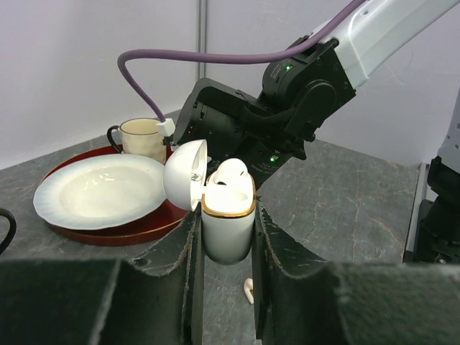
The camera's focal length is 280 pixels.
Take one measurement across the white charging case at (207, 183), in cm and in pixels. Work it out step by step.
True span ~ 5.3 cm
Edges: (181, 146), (250, 244)
Span in pixels = sqrt((250 - 181)**2 + (244 - 146)**2) = 120 px
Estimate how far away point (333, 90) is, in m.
0.245
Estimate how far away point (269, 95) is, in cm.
28.0
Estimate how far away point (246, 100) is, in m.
0.261
